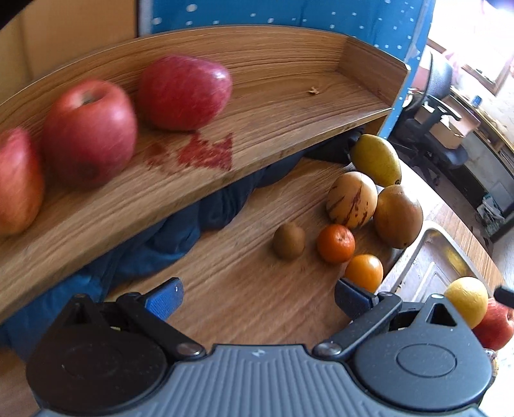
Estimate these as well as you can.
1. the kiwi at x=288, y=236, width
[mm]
27 millimeters
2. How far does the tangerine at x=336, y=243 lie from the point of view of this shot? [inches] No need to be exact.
7 inches
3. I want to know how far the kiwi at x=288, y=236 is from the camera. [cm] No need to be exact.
18 centimeters
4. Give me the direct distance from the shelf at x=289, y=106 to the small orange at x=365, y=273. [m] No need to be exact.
0.17 meters
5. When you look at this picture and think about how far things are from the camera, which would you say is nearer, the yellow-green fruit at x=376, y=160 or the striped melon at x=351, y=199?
The striped melon
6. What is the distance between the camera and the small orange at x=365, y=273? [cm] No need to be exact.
17 centimeters
